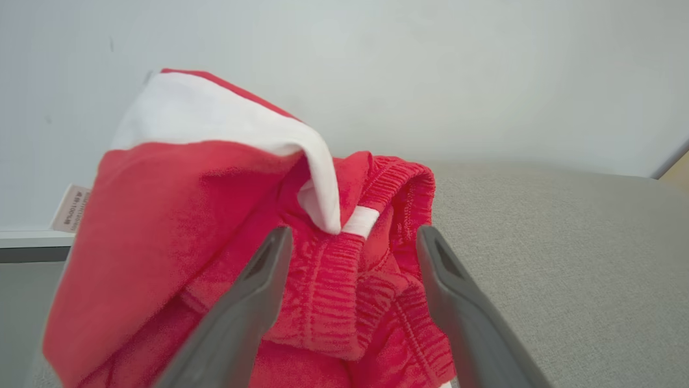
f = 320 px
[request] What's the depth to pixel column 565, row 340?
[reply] 19.8 cm
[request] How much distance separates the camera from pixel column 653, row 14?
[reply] 42.4 cm
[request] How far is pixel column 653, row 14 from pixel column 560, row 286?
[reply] 46.7 cm
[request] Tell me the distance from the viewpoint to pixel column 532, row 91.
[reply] 48.1 cm
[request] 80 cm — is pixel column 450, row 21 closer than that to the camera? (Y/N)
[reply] Y
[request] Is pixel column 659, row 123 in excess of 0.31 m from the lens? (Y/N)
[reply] Y
